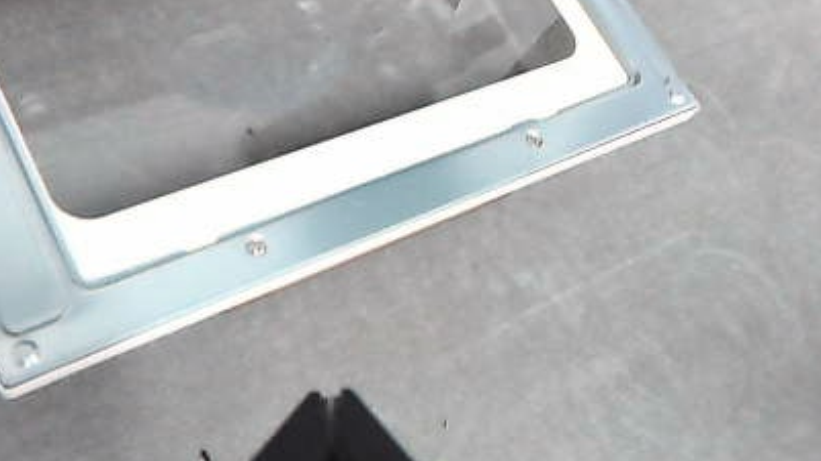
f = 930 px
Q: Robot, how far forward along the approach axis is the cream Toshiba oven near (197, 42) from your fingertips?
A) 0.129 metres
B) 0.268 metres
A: B
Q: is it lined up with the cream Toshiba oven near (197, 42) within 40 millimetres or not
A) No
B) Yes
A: A
